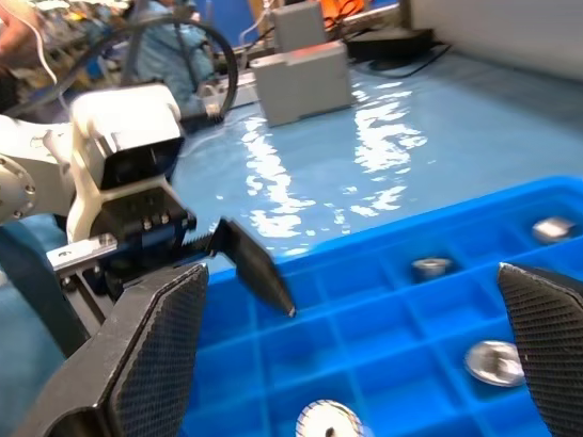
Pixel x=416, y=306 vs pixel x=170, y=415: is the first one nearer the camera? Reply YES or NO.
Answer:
NO.
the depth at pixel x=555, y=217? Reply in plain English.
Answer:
12.7 inches from the camera.
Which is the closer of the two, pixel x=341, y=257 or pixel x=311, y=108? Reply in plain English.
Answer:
I'd say pixel x=341, y=257.
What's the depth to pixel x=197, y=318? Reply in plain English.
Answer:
About 3.7 inches from the camera.
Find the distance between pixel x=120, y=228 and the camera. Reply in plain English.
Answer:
Around 8.4 inches.
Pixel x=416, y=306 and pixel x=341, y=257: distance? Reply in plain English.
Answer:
Roughly 2.6 inches in a straight line.
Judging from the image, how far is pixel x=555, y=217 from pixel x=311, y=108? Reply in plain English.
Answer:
I get 22.4 inches.
